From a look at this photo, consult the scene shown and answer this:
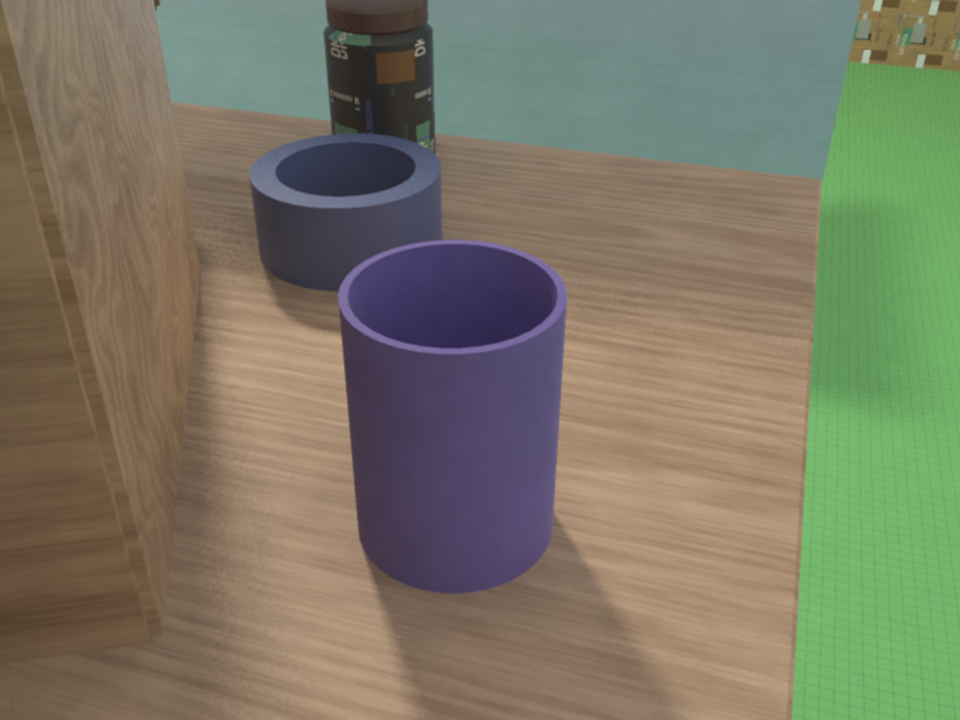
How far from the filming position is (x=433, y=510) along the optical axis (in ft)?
1.057

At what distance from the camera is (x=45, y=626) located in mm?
311

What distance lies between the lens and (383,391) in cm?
30.3

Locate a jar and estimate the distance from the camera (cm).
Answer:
(381,69), 59.6 cm

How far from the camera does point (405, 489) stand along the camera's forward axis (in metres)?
0.320

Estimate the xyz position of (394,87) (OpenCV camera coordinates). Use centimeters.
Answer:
(-5.2, -16.7, 60.3)

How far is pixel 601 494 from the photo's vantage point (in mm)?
386

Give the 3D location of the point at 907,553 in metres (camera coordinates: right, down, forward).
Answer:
(0.619, 0.280, 1.422)

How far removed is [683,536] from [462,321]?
11.5 centimetres

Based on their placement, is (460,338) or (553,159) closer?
(460,338)

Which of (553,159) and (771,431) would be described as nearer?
(771,431)

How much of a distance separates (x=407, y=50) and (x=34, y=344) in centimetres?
39.2

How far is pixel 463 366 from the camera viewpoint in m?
0.290

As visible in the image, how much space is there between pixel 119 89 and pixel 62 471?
5.67 inches

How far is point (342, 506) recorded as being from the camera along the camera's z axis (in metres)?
0.380

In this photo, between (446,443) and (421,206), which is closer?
(446,443)

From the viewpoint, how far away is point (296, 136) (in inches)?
27.75

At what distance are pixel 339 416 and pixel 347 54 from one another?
26.8 cm
